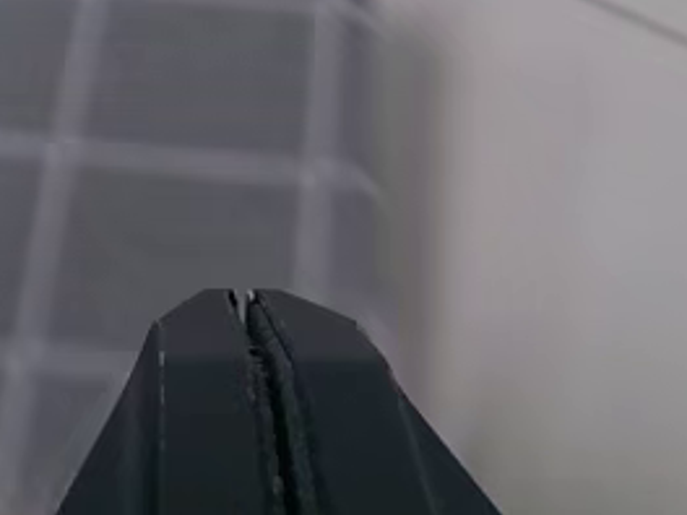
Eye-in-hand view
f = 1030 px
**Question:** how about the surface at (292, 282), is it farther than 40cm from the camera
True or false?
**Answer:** False.

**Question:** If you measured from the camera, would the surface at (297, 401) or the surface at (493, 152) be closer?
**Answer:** surface at (297, 401)

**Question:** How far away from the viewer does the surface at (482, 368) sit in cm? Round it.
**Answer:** 16

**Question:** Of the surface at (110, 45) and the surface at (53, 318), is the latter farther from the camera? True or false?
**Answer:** False.

